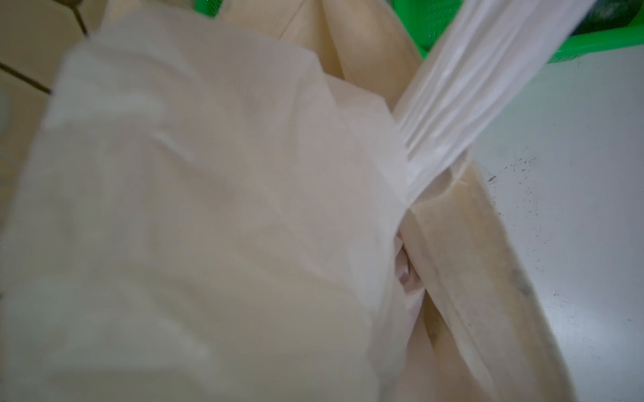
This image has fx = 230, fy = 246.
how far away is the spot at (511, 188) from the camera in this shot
It's 300 mm away.
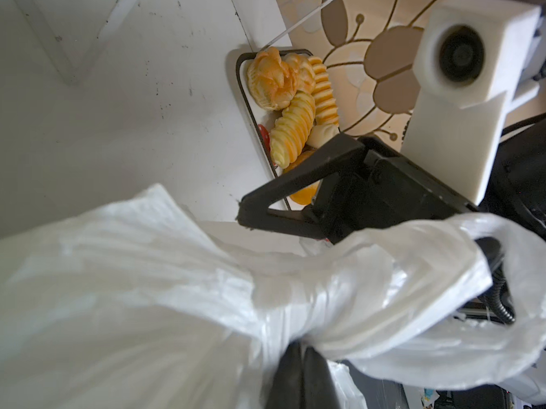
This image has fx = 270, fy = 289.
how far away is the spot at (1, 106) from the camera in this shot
It's 246 mm away.
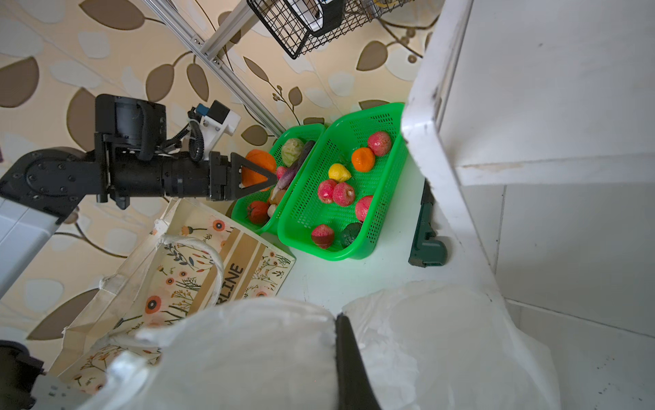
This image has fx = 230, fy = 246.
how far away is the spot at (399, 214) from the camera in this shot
It's 494 mm away.
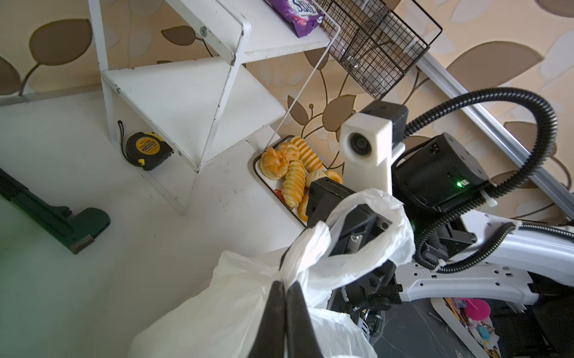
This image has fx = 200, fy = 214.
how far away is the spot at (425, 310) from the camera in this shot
It's 626 mm away.
